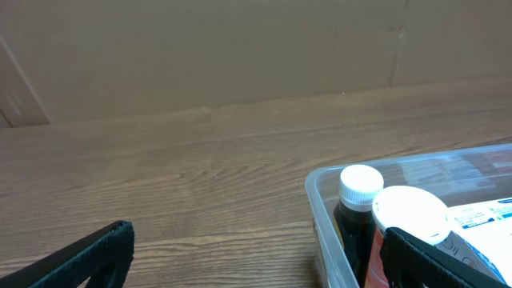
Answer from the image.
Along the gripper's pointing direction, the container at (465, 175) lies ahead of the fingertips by 4.9 inches.
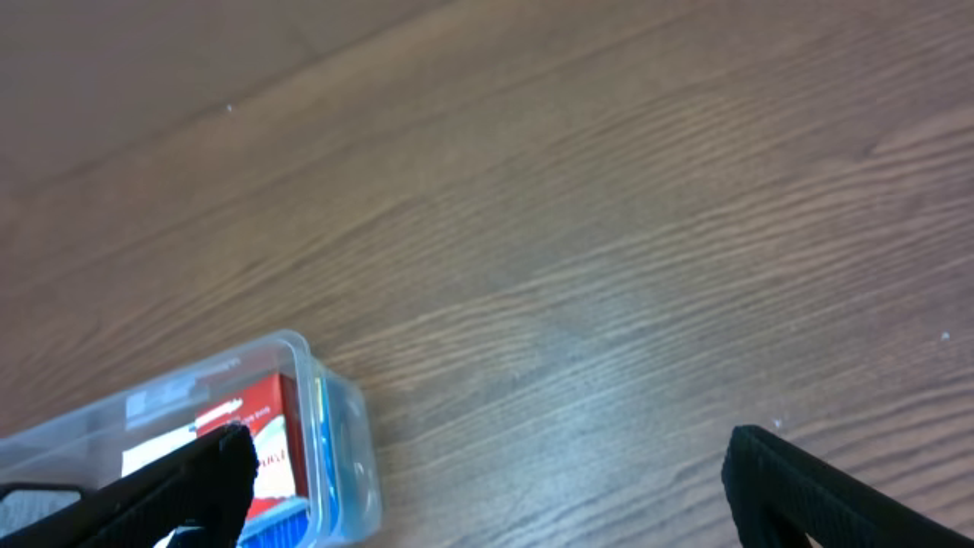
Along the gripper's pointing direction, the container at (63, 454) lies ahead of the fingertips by 8.1 inches.
